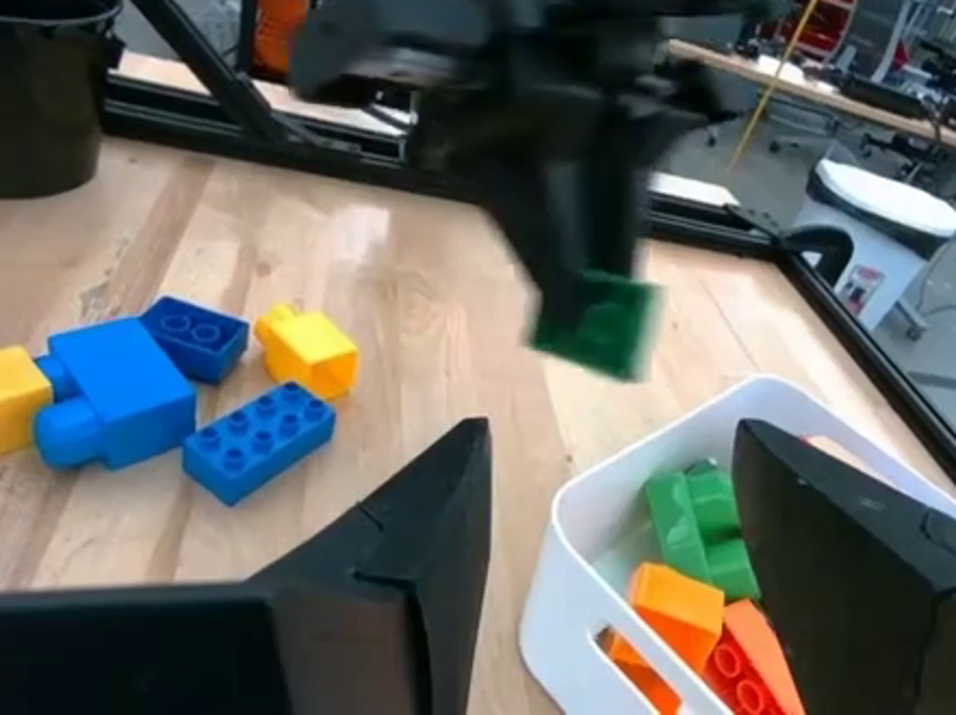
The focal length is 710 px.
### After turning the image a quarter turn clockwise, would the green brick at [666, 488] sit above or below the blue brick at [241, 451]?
below

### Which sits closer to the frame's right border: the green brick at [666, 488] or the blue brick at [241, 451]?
the green brick

